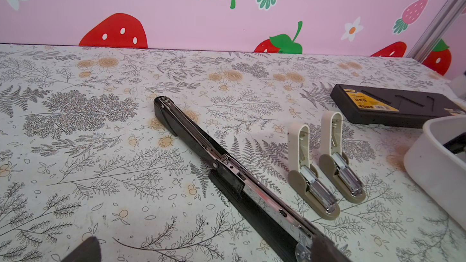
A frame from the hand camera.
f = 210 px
**Robot self-check: advance 10 centimetres in gripper direction; still short of the small beige stapler at (302, 176)?**
Yes.

**In the left-right direction, how far is the yellow label at (364, 102) from the fingers? (in cm) No need to be exact. Use a full sentence.**
Seen from the wrist camera, the yellow label at (364, 102) is offset from the fingertips by 30 centimetres right.

**Euclidean distance, fingertips → the white tray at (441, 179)? (in cm) No need to be exact. Use a full sentence.**
Measured at the fingertips, my distance to the white tray is 34 centimetres.

**Depth reading at the yellow label at (364, 102)? (in cm) No need to be exact. Use a full sentence.**
The yellow label at (364, 102) is at a depth of 40 centimetres.

**which way to nudge the arm for the small beige stapler at (302, 176), left or right
Use a full sentence.**
Compared with the jaws, the small beige stapler at (302, 176) is off to the right.

